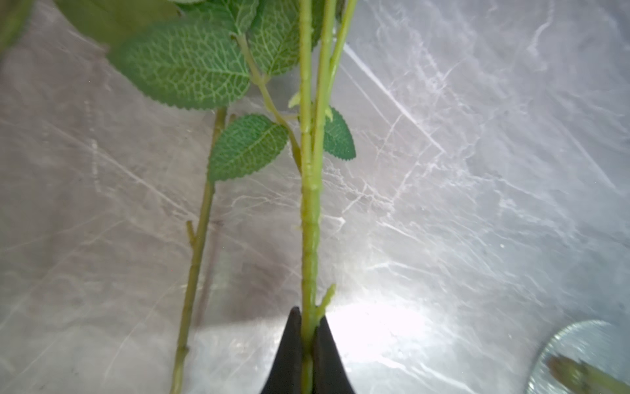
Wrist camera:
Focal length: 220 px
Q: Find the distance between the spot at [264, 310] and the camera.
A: 0.116 meters
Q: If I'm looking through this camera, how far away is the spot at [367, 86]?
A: 0.121 meters
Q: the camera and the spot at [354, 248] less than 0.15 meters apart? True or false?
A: true
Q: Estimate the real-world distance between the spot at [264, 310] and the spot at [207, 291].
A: 0.030 meters
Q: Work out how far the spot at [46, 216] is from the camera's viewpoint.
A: 0.103 meters
